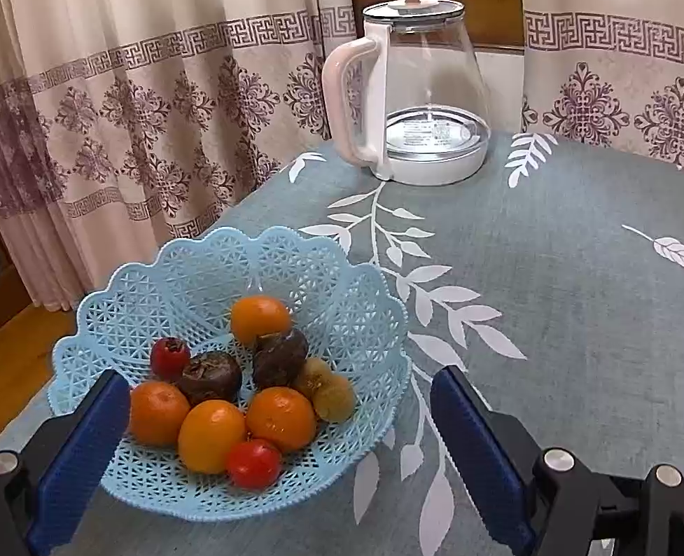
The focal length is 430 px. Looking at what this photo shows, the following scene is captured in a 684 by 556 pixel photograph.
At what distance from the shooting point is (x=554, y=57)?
0.454 meters

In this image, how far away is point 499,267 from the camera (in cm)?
33.7

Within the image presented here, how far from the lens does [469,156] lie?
443 mm

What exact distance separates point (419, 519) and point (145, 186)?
1.024 meters

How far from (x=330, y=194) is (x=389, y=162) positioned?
0.075m

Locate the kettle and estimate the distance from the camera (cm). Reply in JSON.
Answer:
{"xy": [424, 88], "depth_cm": 41.7}

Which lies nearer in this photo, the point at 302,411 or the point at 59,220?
the point at 302,411

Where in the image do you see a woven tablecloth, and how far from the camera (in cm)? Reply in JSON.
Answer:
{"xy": [564, 353], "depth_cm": 26.6}

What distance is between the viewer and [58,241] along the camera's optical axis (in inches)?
50.50

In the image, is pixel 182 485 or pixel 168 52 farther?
pixel 168 52

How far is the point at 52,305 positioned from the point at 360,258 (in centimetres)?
155.0

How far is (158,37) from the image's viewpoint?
2.175 feet

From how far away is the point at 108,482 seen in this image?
0.169 m

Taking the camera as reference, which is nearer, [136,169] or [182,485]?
[182,485]

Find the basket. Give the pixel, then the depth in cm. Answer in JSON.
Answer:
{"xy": [358, 308], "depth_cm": 28.3}

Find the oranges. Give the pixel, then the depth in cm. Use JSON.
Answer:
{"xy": [210, 435], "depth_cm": 20.9}

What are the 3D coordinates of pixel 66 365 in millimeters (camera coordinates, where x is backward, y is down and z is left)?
(-224, 57, 168)

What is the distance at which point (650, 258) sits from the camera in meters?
0.318

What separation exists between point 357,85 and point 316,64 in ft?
0.900

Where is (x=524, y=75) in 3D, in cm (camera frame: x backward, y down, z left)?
(-50.5, -26.7, -25.7)

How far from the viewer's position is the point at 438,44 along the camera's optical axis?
38.1cm
